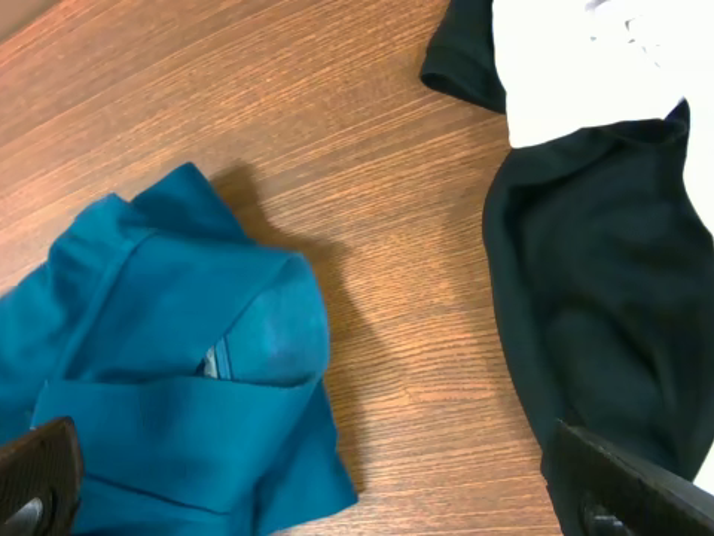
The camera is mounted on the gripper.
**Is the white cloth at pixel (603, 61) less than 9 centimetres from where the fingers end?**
No

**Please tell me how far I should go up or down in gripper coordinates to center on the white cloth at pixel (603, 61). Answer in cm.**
Up: 6.6 centimetres

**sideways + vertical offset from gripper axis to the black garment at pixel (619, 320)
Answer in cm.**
Right: 13.9 centimetres / down: 4.6 centimetres

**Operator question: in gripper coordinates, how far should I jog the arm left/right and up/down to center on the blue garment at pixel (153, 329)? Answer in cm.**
Left: 10.4 centimetres / down: 8.6 centimetres

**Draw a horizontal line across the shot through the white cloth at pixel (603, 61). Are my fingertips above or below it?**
Below

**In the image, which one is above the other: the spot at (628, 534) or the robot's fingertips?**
The robot's fingertips

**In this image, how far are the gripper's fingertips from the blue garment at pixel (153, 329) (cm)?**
22.5 centimetres

